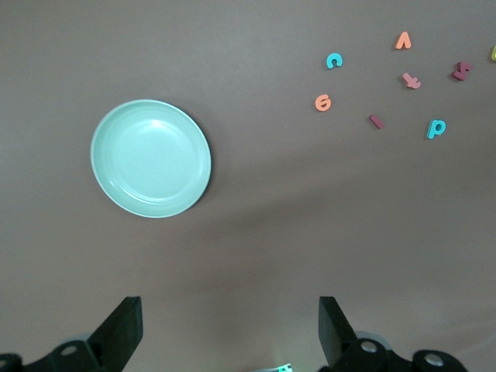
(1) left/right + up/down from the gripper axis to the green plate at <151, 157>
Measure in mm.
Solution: 159 mm left, then 85 mm up
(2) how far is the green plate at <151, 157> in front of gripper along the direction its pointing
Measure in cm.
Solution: About 35.6 cm
